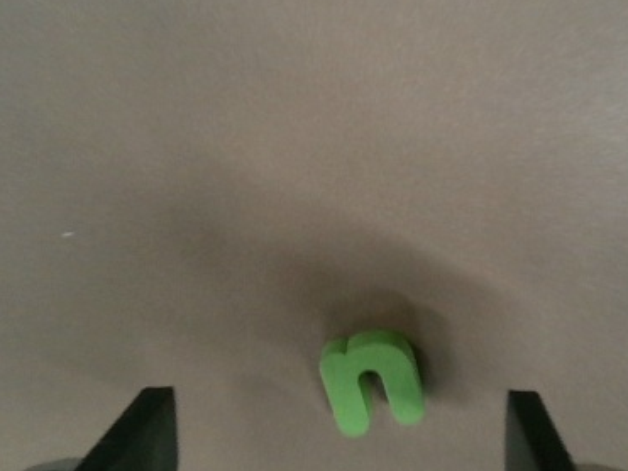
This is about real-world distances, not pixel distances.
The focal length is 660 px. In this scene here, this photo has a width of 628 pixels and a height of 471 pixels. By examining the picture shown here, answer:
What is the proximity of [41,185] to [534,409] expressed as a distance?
128mm

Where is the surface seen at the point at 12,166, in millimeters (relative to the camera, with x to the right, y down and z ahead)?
(-73, -17, 167)

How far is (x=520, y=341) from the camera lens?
163mm

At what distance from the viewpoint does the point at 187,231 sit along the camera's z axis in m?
0.166

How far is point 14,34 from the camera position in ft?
0.518

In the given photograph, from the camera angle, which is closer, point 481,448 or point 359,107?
point 359,107

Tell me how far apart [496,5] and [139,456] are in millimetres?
122

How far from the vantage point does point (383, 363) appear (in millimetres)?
161

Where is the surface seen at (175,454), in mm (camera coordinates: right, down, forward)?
(-32, 51, 162)

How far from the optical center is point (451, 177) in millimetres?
154

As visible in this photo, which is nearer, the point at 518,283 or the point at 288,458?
the point at 518,283

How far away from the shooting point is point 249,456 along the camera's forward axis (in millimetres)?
183

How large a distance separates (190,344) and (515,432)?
3.30 inches

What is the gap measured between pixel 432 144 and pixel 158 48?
68 millimetres

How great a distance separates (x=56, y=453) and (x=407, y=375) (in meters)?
0.100

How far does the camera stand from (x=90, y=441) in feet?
0.615

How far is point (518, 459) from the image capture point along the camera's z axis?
13.8 cm

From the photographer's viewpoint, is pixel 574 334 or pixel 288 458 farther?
pixel 288 458

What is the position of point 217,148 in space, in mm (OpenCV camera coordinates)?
(-23, -21, 159)

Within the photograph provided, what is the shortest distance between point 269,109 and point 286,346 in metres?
0.061

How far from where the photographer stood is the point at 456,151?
0.152 m
